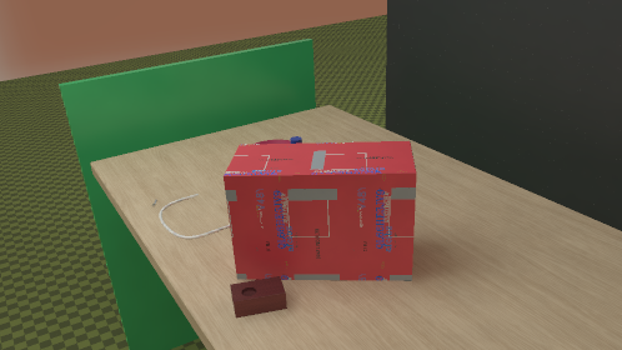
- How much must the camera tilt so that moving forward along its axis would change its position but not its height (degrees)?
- 24 degrees
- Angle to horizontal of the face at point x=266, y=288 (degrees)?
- 0 degrees
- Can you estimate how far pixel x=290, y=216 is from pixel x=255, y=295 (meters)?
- 0.11 metres
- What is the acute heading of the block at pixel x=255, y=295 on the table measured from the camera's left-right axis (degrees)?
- 14 degrees
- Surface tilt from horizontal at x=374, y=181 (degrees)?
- 90 degrees
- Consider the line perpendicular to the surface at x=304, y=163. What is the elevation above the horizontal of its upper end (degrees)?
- 90 degrees
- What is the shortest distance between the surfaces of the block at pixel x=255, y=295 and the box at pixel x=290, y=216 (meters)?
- 0.03 metres
